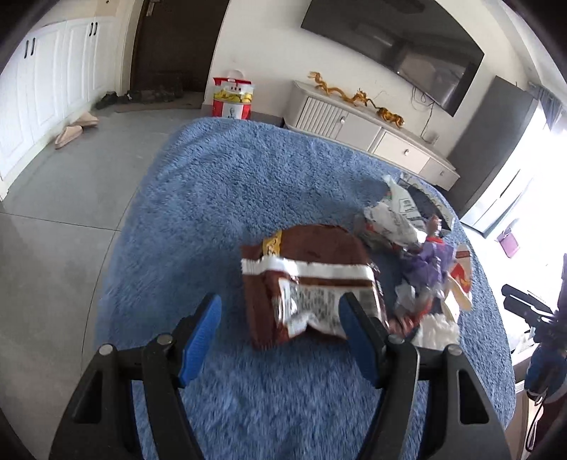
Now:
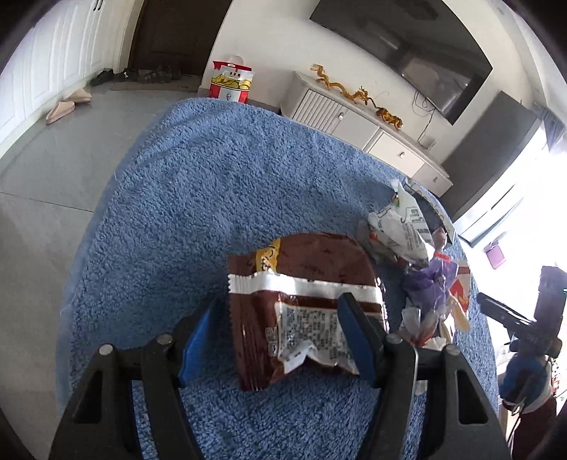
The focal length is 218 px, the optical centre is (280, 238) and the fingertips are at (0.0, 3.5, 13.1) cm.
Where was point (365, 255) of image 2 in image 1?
[358, 241]
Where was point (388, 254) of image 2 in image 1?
[383, 241]
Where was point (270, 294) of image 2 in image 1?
[275, 273]
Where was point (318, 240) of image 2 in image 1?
[314, 230]
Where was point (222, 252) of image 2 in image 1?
[236, 246]
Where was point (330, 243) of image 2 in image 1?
[324, 232]
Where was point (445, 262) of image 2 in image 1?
[439, 244]
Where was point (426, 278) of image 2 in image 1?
[420, 260]
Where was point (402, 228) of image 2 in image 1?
[390, 216]
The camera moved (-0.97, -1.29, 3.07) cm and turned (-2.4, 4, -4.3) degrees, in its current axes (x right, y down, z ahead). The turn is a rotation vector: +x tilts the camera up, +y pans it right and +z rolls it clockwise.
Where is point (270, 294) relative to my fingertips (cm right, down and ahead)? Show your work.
Same point in image 1: (275, 273)
Lens distortion: small
Without the rotation = (275, 273) rotated by (2.4, -4, 4.3) degrees = (258, 263)
Shift in y = 263 − 294 = -31 px
Pixels from centre = 263 − 238 = 25 px
Depth = (focal length × move down − pixels from centre × move ahead) ÷ shift = (218 × (-1.29) − 25 × 3.07) ÷ (-31) = (-281.22 − 76.75) ÷ (-31) = -357.97 ÷ (-31) = 11.5 cm
Right of the camera = (x − centre x) × depth ÷ focal length = (270 − 280) × 11.5 ÷ 218 = -0.5 cm
Down from the camera = (y − centre y) × depth ÷ focal length = (294 − 238) × 11.5 ÷ 218 = 3.0 cm
From the fingertips = (right, down, depth) − fingertips = (-0.5, 3.0, 11.5) − (0.0, 3.5, 13.1) = (-0.5, -0.5, -1.6) cm
Between the fingers? yes
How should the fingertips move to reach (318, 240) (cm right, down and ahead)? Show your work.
Same point in image 1: (314, 230)
Lens distortion: small
Without the rotation = (314, 230) rotated by (2.4, -4, 4.3) degrees = (299, 223)
Shift in x = 299 − 318 = -19 px
Pixels from centre = 299 − 280 = 19 px
Depth = (focal length × move right − pixels from centre × move ahead) ÷ shift = (218 × (-0.97) − 19 × 3.07) ÷ (-19) = (-211.46 − 58.33) ÷ (-19) = -269.79 ÷ (-19) = 14.2 cm
Right of the camera = (x − centre x) × depth ÷ focal length = (318 − 280) × 14.2 ÷ 218 = 2.5 cm
Down from the camera = (y − centre y) × depth ÷ focal length = (240 − 238) × 14.2 ÷ 218 = 0.1 cm
From the fingertips = (right, down, depth) − fingertips = (2.5, 0.1, 14.2) − (0.0, 3.5, 13.1) = (2.5, -3.4, 1.1) cm
Between the fingers? no
